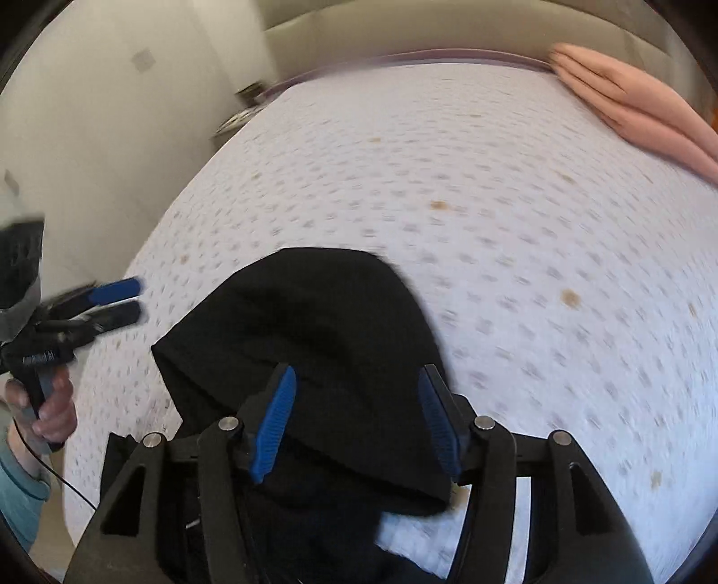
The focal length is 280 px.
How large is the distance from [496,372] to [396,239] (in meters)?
0.172

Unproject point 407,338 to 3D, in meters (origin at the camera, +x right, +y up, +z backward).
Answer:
(0.040, -0.029, -0.215)

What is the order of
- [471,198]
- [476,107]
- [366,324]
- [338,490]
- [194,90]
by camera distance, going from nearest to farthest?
1. [338,490]
2. [366,324]
3. [471,198]
4. [476,107]
5. [194,90]

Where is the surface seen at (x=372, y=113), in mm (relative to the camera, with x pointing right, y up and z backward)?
(34, 414, -510)

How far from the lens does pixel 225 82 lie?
116.3 cm

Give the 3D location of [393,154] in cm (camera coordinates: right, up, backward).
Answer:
(5.8, 23.3, -39.4)

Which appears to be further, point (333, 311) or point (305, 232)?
point (305, 232)

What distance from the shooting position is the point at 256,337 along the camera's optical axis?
0.247 metres

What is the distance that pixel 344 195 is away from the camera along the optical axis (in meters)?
0.363

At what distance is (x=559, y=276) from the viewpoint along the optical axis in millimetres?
222

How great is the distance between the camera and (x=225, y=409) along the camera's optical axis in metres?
0.216

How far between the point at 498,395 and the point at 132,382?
45.3 centimetres

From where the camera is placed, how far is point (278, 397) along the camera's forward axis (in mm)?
94

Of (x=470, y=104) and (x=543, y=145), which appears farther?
(x=470, y=104)

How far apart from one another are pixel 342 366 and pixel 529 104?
681 mm

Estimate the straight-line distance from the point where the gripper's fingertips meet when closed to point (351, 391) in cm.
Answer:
8.4

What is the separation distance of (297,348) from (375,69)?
40.60 inches

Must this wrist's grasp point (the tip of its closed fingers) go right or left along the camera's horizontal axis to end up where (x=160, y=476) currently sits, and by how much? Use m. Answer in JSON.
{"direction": "left", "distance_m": 0.054}

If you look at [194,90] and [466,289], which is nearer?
[466,289]

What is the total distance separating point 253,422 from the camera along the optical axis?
7.8 centimetres

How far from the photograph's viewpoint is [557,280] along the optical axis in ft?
0.724

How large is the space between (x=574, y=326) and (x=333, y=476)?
0.242 metres

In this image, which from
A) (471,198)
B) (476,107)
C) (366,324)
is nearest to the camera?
(366,324)

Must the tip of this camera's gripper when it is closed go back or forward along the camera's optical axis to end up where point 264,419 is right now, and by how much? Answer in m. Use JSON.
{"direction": "back", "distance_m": 0.050}

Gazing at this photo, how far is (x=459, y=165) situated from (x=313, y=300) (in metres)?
0.285

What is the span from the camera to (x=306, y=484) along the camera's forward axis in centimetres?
17.6

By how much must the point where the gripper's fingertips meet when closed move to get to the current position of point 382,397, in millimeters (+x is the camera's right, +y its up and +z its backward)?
(17, -34, -67)
